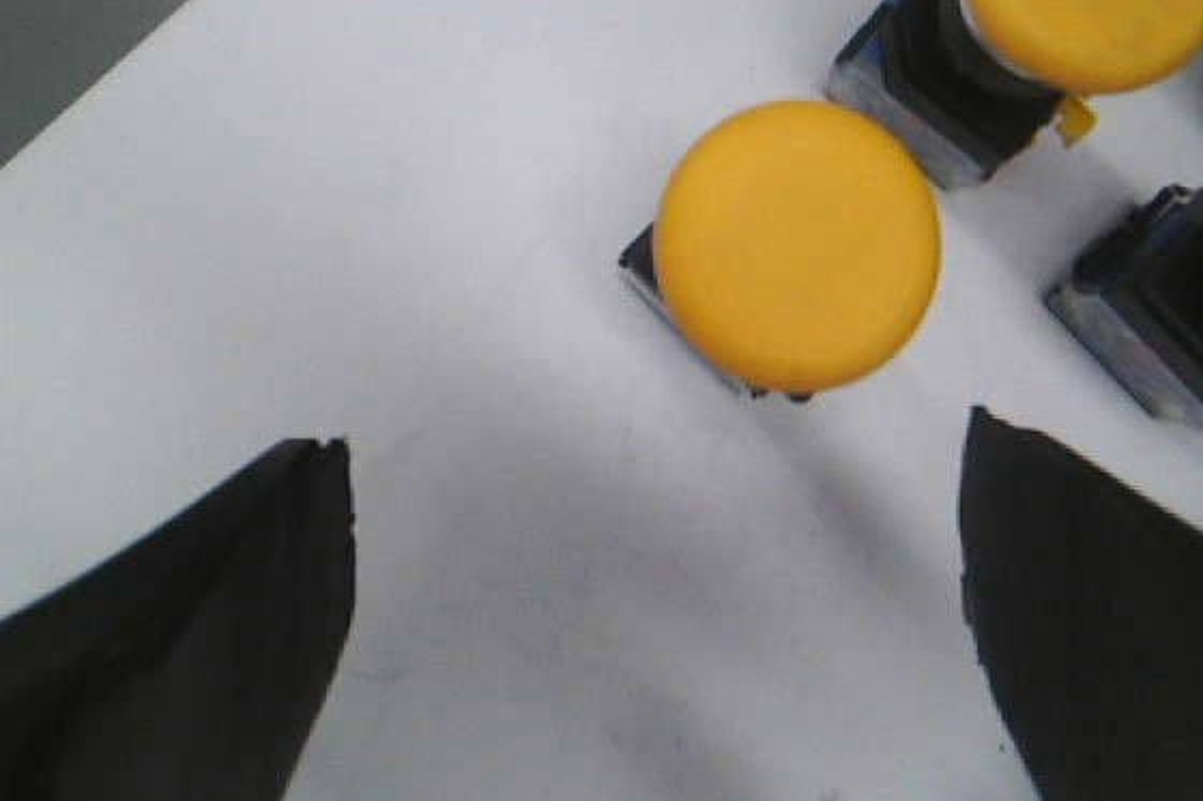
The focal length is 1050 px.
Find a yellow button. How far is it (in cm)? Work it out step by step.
Position in the image: (798, 222)
Endpoints: (751, 384), (842, 111)
Size in pixels = √((842 − 751)² + (384 − 111)²) = 288 px
Real size ≈ 3.8 cm
Depth = focal length × real size ÷ size in pixels = 1050 × 3.8 ÷ 288 = 13.9 cm
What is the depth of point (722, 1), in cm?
22.0
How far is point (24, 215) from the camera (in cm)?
20.7
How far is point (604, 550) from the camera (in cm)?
20.6
